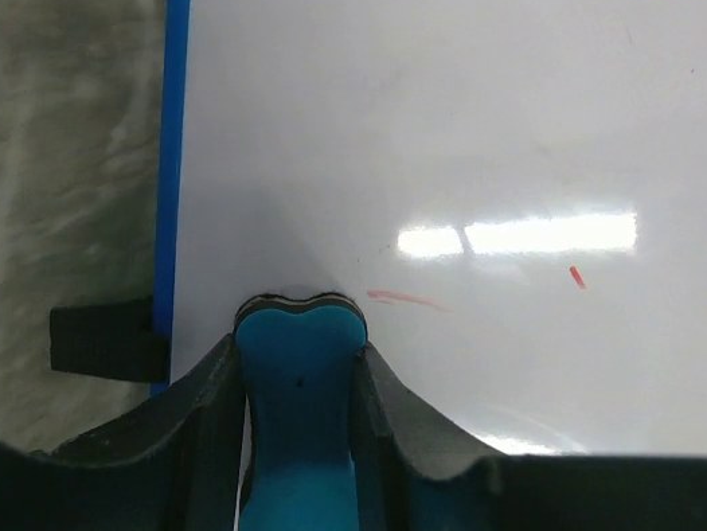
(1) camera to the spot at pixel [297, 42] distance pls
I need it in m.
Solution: ~0.146 m.
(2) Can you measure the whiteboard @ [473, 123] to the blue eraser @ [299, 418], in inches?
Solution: ~3.7 in.
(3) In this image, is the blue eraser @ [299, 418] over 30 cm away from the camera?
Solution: No.
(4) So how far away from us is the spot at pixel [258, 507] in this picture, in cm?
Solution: ~13.8 cm.
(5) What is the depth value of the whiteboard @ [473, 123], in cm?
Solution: ~14.8 cm.
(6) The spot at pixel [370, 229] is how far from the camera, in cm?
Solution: ~14.7 cm.
